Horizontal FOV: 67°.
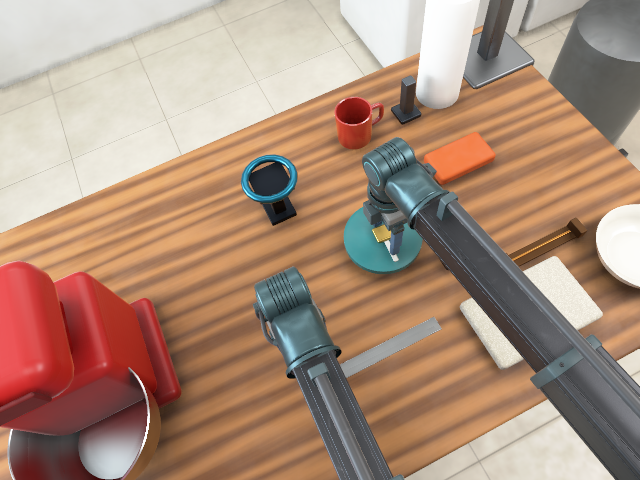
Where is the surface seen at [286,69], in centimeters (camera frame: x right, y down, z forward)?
(-17.6, -89.4, 252.9)

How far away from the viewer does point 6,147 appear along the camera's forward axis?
8.084 feet

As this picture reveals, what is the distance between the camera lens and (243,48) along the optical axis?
2632 millimetres

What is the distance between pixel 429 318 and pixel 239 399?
15.40 inches

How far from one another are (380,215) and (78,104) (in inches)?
90.75

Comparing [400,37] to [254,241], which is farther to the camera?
[400,37]

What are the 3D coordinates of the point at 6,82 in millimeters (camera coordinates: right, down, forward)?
(-1726, -867, 2654)

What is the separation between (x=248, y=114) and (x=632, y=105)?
1641mm

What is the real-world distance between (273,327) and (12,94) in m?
2.740

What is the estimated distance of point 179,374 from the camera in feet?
3.048

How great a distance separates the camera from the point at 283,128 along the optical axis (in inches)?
46.61

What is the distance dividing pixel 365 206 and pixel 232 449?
19.35 inches

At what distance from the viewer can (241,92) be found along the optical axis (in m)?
2.484

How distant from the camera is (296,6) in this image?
108.23 inches

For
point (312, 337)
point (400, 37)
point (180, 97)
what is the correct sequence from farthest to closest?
point (180, 97) > point (400, 37) > point (312, 337)

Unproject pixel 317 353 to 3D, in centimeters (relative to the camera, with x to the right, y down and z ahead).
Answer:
(-0.3, 13.8, 58.6)

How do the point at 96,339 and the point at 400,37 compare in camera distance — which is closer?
the point at 96,339

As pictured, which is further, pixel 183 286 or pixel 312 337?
pixel 183 286

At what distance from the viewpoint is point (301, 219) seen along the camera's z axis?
3.481ft

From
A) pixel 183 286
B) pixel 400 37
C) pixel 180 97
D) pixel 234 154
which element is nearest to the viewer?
pixel 183 286

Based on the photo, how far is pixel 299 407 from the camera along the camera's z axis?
2.888ft

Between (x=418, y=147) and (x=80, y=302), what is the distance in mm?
772

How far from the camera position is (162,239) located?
1071 mm
